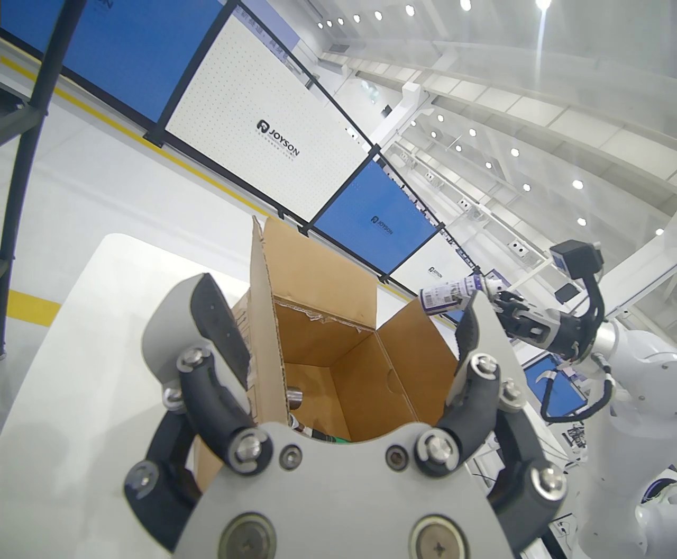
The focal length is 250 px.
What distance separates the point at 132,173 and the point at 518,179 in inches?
279.92

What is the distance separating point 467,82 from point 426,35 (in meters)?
1.350

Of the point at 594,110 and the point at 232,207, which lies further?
the point at 594,110

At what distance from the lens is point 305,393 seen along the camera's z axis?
494 millimetres

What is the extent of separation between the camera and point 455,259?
12.018 ft

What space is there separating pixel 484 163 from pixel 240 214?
6759 millimetres

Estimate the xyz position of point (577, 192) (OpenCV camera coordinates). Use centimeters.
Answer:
(459.4, -172.4, 473.6)

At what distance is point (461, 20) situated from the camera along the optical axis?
4.336 meters

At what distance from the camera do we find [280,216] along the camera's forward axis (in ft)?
8.404

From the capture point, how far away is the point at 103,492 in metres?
0.228

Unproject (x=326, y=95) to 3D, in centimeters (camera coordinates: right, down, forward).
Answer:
(-15.6, -148.4, 198.8)

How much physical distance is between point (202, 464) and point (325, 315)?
10.36 inches

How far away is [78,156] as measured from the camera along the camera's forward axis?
1.304 m

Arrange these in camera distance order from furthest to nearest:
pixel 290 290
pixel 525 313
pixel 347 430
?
1. pixel 347 430
2. pixel 290 290
3. pixel 525 313

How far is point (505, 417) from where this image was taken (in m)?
0.077

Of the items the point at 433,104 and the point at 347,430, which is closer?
the point at 347,430

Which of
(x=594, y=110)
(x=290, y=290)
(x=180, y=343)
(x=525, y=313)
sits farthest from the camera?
(x=594, y=110)

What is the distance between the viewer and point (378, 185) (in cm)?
266.0

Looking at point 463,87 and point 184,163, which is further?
point 463,87

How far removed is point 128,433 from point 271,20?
509.9 cm

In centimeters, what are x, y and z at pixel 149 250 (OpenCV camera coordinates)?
(-36.9, -5.5, 46.3)

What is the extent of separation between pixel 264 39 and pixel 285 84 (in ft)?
1.012

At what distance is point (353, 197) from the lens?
2.683m
